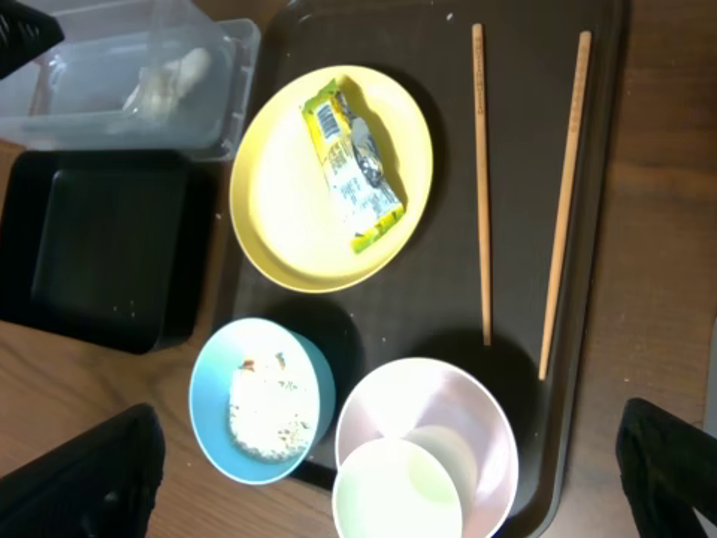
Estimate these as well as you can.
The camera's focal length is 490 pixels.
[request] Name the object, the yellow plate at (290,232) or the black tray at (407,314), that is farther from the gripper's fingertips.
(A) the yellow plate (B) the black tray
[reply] (A) the yellow plate
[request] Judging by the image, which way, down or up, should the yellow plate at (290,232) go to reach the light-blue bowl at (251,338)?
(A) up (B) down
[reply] (B) down
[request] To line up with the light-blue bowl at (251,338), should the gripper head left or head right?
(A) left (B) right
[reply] (A) left
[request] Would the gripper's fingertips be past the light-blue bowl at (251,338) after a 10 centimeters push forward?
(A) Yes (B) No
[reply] (B) No
